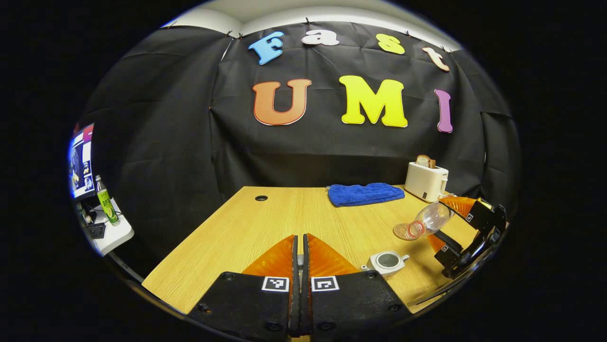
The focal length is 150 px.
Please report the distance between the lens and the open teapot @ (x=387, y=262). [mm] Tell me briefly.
Roughly 194 millimetres.
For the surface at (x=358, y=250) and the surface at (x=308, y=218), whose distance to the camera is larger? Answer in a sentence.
It's the surface at (x=308, y=218).
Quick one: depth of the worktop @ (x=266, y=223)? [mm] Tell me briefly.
Around 423 millimetres.
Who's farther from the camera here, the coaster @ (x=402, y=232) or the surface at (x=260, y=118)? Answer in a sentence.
That would be the surface at (x=260, y=118).
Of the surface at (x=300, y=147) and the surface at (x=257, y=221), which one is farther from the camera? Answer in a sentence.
The surface at (x=300, y=147) lies farther out.
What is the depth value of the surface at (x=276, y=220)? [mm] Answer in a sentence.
It's about 450 millimetres away.
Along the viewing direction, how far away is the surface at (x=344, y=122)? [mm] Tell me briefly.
654 millimetres, roughly.
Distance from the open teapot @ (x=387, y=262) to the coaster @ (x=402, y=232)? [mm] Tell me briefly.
Just about 198 millimetres.
